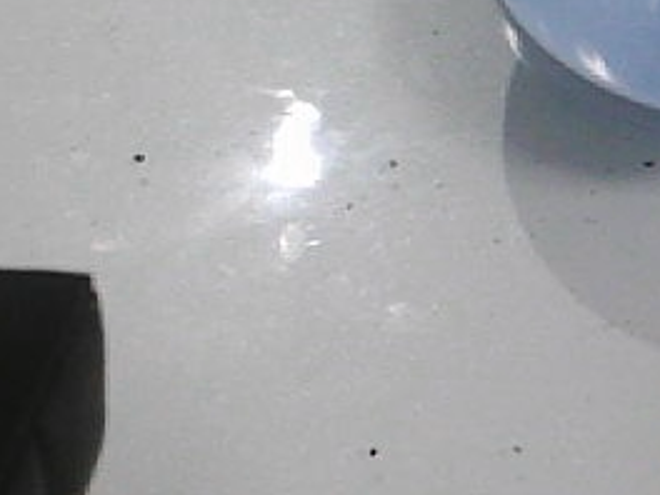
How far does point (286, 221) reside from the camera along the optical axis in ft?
1.21

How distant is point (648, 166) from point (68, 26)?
0.19 m

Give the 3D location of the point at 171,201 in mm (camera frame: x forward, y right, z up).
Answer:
(374, -48, 14)

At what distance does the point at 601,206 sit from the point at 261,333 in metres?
0.11

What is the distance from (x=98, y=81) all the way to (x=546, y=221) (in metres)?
0.15

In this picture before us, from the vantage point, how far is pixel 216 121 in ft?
1.27

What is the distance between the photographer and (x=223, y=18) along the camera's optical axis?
406mm

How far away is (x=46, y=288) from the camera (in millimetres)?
110

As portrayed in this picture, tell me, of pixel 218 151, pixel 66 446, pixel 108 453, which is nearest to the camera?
pixel 66 446

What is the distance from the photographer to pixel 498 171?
37.2cm

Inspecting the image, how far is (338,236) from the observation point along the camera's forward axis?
36.5 cm

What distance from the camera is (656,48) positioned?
385 mm

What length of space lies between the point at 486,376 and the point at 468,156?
0.232 feet

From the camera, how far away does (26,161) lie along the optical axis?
38.5 centimetres

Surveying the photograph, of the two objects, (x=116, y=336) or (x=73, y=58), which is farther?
(x=73, y=58)

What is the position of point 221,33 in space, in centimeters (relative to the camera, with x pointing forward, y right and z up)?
(40.2, -3.6, 7.0)

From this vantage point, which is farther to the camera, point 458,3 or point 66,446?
point 458,3

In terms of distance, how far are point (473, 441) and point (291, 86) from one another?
0.419 feet

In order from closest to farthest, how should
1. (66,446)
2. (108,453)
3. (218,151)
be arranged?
(66,446) → (108,453) → (218,151)

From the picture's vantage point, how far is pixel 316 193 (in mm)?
372

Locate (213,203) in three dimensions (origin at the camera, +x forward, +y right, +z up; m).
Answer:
(0.373, -0.035, 0.013)

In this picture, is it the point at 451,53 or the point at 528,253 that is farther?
the point at 451,53

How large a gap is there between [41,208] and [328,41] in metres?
0.10
